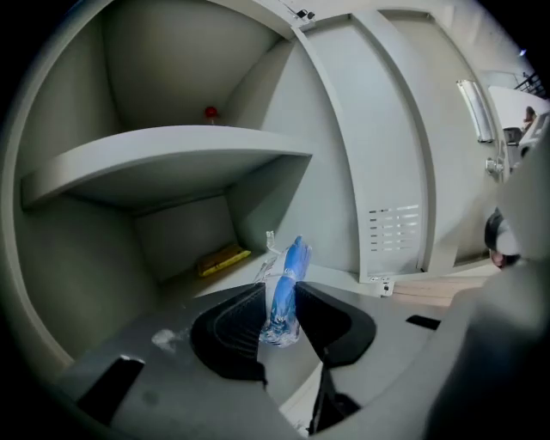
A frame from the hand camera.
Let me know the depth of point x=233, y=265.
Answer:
30.3 centimeters
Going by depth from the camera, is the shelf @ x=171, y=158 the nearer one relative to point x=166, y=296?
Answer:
yep
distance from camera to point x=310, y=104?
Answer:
15.0 centimeters
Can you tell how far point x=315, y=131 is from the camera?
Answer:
16.1 centimeters
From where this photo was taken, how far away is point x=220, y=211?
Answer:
40.2 centimeters
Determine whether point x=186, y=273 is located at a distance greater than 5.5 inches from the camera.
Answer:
yep
